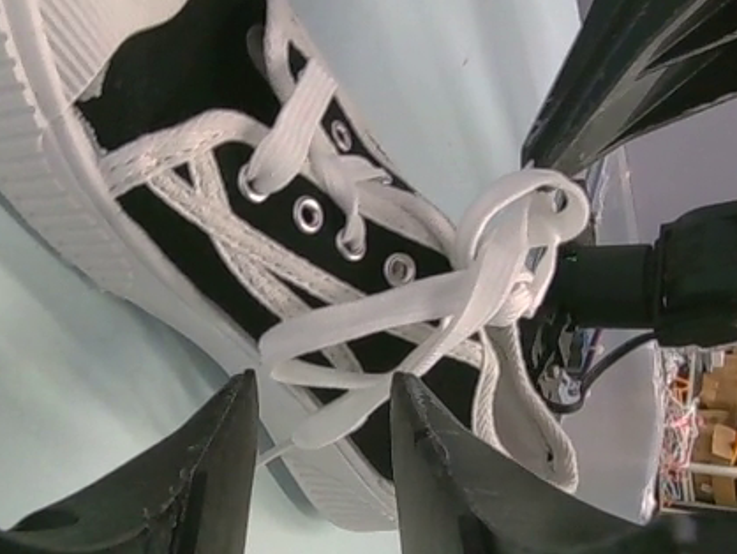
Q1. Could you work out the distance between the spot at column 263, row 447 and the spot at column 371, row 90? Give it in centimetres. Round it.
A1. It's about 16 centimetres.

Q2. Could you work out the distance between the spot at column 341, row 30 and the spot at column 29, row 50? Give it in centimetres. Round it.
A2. It's about 18 centimetres.

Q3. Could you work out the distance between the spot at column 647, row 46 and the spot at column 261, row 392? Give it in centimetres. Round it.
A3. It's about 13 centimetres.

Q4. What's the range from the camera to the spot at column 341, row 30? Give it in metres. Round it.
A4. Somewhere near 0.28 metres.

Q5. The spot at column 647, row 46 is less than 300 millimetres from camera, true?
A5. yes

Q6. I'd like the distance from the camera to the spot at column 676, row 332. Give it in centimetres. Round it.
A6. Depth: 47 centimetres.

